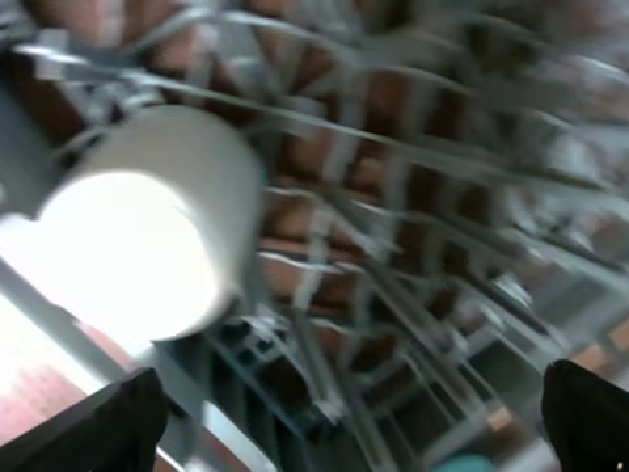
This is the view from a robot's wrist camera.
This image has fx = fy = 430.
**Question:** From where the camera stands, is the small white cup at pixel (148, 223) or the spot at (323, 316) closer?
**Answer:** The small white cup at pixel (148, 223).

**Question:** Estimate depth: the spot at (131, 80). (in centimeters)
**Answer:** Around 19.1 centimeters.

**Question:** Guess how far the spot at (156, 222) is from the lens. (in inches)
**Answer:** Around 5.4 inches.

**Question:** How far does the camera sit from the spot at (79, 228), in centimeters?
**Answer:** Around 13.6 centimeters.

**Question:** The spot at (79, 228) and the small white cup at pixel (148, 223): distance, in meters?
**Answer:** Around 0.021 meters.

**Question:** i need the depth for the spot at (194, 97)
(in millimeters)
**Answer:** Around 200 millimeters.

